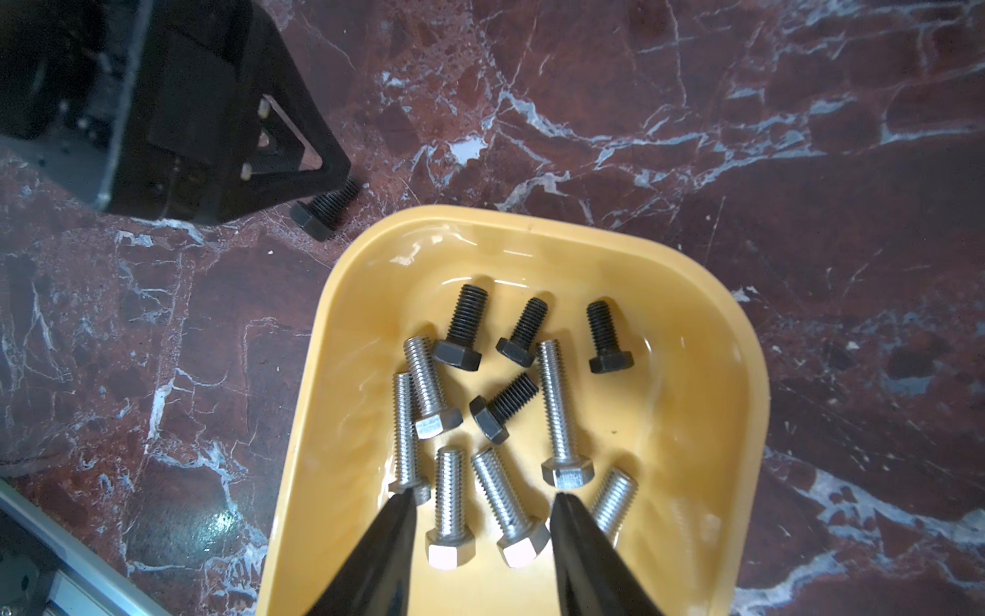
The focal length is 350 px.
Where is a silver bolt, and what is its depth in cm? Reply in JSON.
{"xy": [439, 420], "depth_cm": 17.2}
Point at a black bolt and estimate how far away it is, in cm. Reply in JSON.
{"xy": [514, 347], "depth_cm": 17.3}
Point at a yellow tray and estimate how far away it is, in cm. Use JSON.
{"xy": [672, 418], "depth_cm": 15.7}
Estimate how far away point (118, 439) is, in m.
0.25
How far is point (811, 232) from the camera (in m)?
0.16
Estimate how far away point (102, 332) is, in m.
0.26
